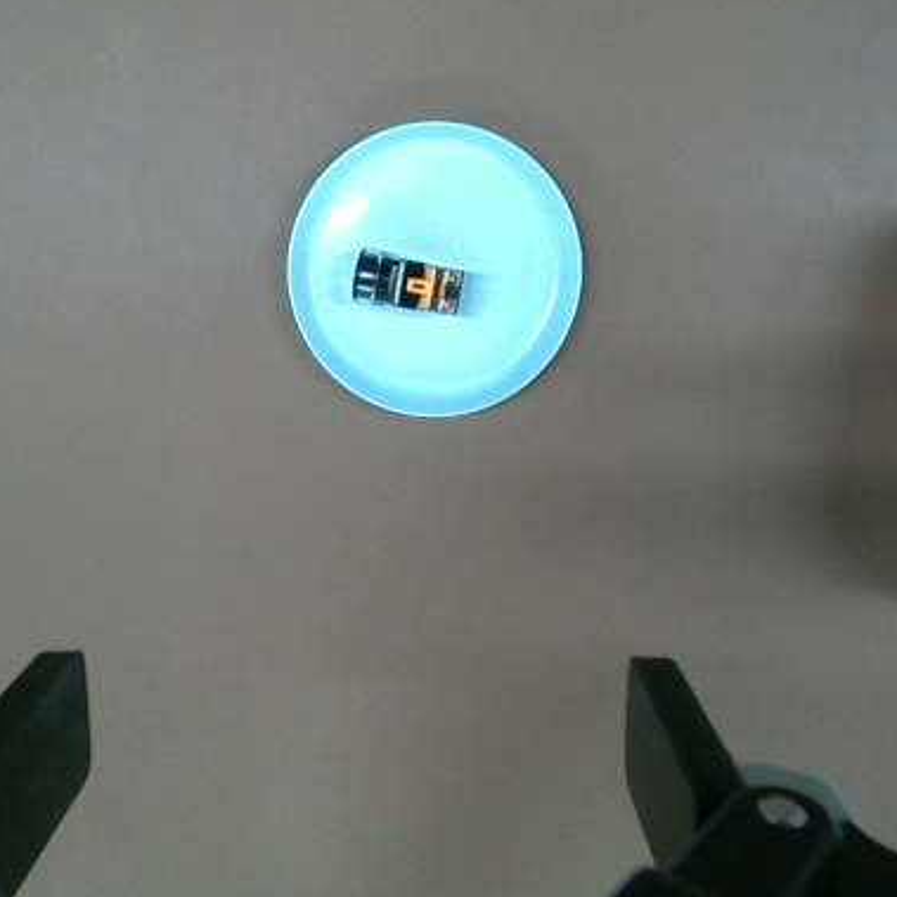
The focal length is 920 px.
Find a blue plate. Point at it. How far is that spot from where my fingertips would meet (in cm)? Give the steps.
Where the fingertips would meet: at (357, 707), depth ≈ 16.4 cm
Blue plate: at (446, 195), depth ≈ 58.6 cm
Forward = object depth - fingertip depth = 58.6 - 16.4 = 42.2 cm
Right of the fingertips ≈ 3.0 cm
Down from the fingertips ≈ -16.7 cm
Total distance = √(forward² + right² + down²) = √(42.2² + 3.0² + (-16.7)²) = 45.5 cm
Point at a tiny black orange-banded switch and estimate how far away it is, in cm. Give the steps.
Location: (389, 280)
Opposite edges: (357, 273), (459, 293)
Size in pixels = √((459 - 357)² + (293 - 273)²) = 104 px
Actual size ≈ 6.4 cm
Depth = focal length · actual size / size in pixels = 920 · 6.4 / 104 = 56.6 cm
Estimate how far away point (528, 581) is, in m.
0.619
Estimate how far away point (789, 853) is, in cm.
9.7
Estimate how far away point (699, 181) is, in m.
0.587
